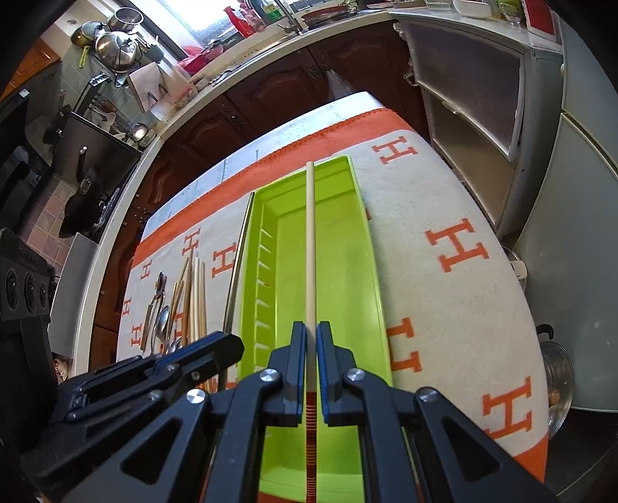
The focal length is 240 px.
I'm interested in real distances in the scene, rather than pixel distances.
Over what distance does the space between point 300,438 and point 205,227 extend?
0.34 m

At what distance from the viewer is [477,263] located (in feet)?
0.54

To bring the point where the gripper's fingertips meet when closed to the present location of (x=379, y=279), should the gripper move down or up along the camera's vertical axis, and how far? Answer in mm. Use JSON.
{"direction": "up", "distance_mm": 25}

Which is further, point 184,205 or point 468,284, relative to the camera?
point 184,205

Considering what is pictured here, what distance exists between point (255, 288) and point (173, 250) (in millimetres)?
283

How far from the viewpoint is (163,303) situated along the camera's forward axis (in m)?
0.35

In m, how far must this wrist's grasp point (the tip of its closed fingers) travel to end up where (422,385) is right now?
0.10

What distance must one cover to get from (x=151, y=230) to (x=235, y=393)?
62.2 centimetres

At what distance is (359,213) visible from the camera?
9.40 inches

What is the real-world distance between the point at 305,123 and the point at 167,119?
99.9 centimetres

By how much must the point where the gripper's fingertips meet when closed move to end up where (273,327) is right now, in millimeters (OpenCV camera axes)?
(-36, 22, 92)

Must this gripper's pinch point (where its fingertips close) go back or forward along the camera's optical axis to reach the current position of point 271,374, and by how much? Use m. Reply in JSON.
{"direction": "back", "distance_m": 0.049}

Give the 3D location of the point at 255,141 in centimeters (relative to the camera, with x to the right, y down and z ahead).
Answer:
(-11.4, -26.5, 44.3)

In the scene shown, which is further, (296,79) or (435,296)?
(296,79)

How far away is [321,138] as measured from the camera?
0.33 metres

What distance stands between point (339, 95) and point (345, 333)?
2.984 ft

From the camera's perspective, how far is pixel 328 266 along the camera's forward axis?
22.9 centimetres

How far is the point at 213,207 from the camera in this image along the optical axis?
1.269 ft

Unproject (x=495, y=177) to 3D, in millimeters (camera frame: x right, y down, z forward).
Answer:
(560, -270, 508)

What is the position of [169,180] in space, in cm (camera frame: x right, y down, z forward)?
(-58.3, -35.7, 81.0)

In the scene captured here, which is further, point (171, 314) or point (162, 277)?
point (162, 277)

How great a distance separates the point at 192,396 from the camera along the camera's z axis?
0.213ft

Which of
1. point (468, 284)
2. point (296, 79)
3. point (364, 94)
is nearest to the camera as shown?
point (468, 284)

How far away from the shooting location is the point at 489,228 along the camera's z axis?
17.4 centimetres

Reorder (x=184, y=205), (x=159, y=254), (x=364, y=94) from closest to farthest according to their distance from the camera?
1. (x=364, y=94)
2. (x=159, y=254)
3. (x=184, y=205)

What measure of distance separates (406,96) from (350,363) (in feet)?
3.59

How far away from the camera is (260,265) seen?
0.23 meters
